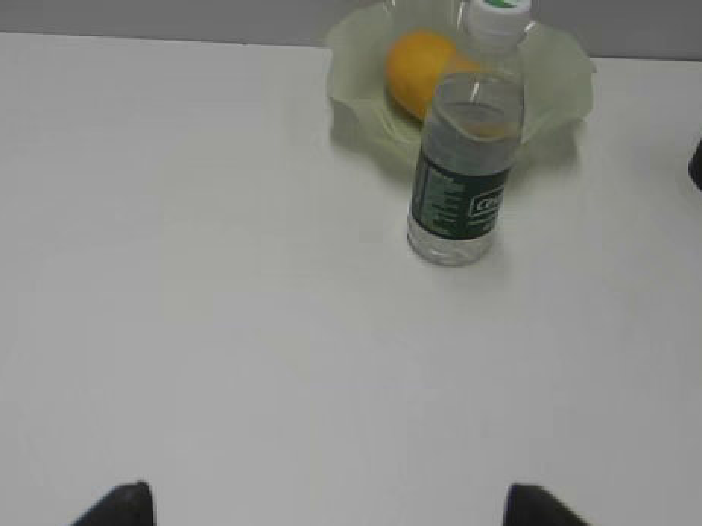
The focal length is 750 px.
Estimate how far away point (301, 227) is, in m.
0.530
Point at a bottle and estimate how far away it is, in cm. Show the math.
Position in the image: (473, 120)
Endpoints: (426, 121), (520, 138)
Span in pixels = sqrt((520 - 426)^2 + (138 - 121)^2) = 96 px
Real span: about 5.6 cm
Depth = focal length * real span / span in pixels = 750 * 5.6 / 96 = 43.8 cm
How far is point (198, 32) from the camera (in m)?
0.687
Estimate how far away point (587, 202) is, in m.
0.561
